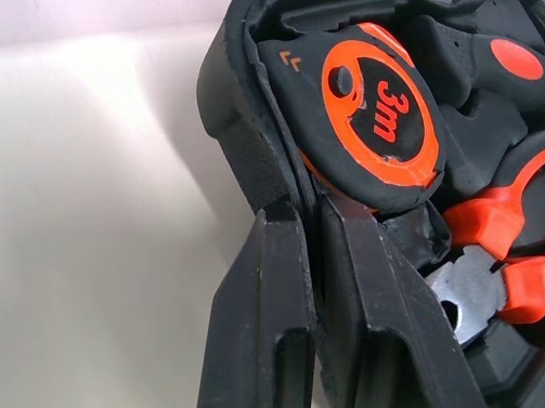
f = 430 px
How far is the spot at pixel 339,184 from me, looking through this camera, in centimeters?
10.0 centimeters
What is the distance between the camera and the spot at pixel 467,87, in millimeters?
138 millimeters
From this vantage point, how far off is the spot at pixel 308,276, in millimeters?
69 millimeters
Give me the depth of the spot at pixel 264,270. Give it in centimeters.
6.9 centimeters
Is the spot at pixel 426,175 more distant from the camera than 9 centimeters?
yes
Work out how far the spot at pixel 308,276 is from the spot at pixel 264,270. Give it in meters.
0.007 meters
